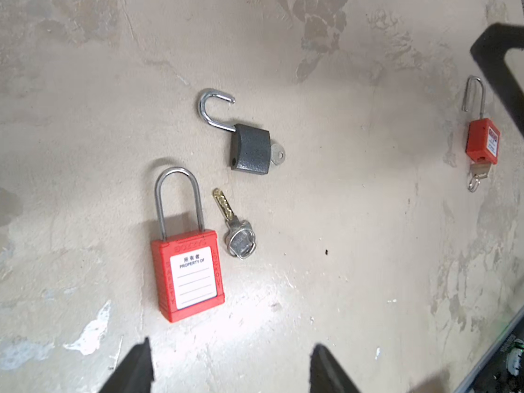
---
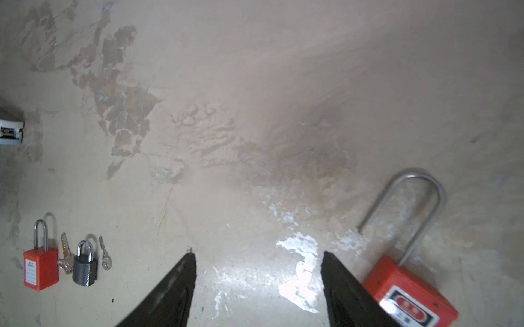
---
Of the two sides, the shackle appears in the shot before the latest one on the left.
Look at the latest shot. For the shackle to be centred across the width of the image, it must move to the left.
